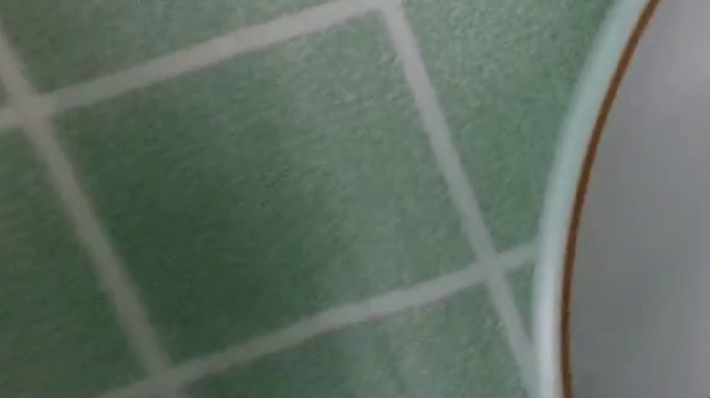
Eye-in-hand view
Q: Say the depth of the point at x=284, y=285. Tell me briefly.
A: The point at x=284, y=285 lies at roughly 143 mm from the camera.
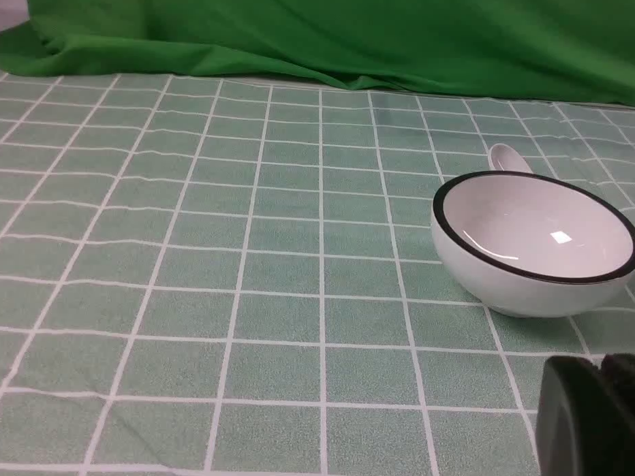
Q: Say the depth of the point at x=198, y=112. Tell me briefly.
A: The point at x=198, y=112 lies at roughly 539 mm from the camera.
